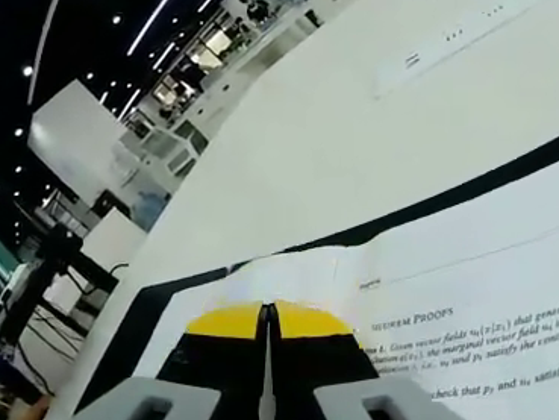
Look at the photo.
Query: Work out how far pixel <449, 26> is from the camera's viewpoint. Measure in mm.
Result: about 215mm
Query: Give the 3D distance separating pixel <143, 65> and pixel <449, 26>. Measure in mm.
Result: about 5726mm
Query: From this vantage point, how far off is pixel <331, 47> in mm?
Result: about 485mm
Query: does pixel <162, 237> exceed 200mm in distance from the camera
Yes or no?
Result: yes
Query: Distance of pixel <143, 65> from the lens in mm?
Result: about 4805mm
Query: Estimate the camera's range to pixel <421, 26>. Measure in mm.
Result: about 258mm
